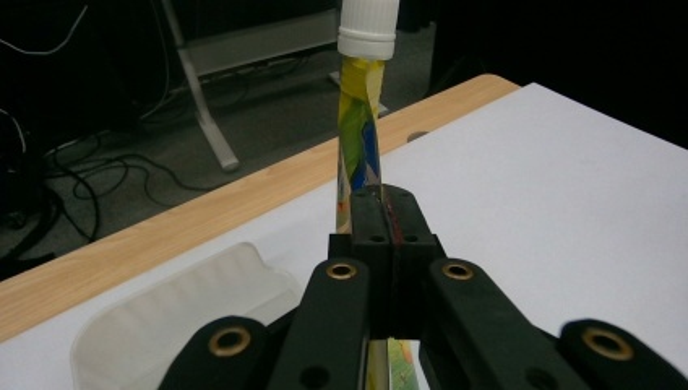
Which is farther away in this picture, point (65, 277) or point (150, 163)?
point (150, 163)

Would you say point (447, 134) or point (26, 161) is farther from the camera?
point (26, 161)

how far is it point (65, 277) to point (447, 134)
0.49 metres

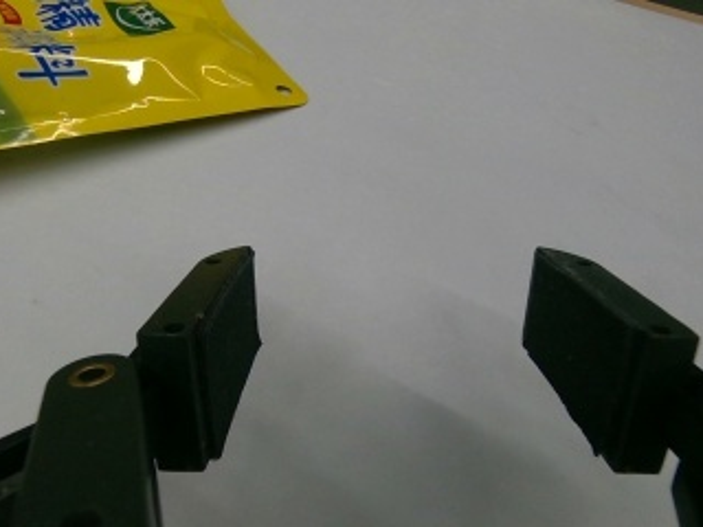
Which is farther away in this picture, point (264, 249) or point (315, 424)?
point (264, 249)

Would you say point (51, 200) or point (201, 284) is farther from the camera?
point (51, 200)

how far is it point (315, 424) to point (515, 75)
0.19 metres

